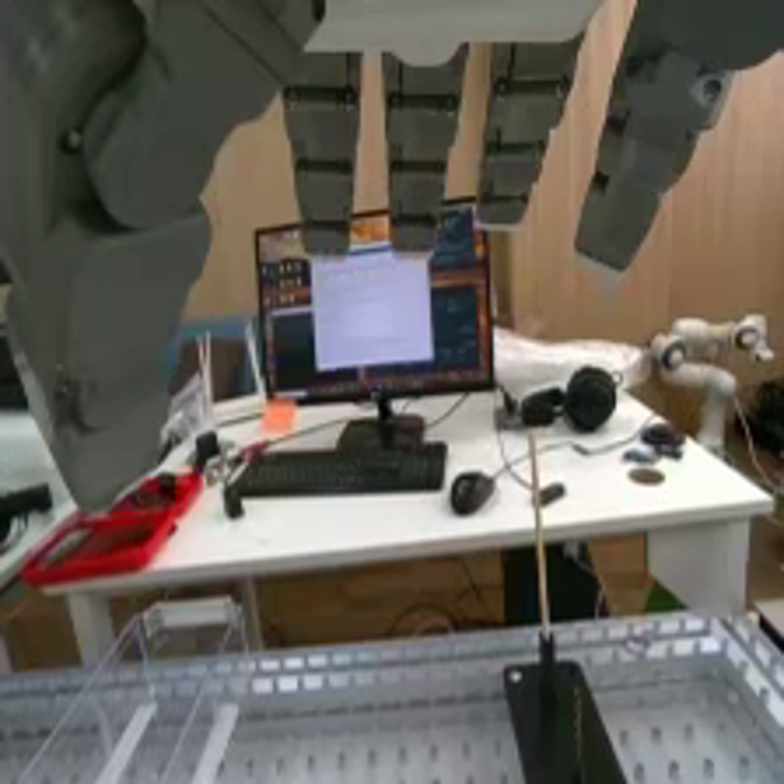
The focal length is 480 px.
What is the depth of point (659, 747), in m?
0.356
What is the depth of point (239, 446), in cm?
119.1
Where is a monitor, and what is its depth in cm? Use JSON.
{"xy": [376, 323], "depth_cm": 108.3}
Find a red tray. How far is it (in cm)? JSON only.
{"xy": [120, 537], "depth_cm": 83.5}
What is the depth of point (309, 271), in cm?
110.0
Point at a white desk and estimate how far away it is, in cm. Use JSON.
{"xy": [334, 540], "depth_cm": 78.3}
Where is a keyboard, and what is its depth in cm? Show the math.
Location: (344, 470)
Opposite edges: (242, 474), (442, 466)
Apparent size = √((442 - 242)² + (474 - 466)²) = 200 px
True size ≈ 41.6 cm
Distance from the camera = focal length · true size / apparent size = 480 · 41.6 / 200 = 99.8 cm
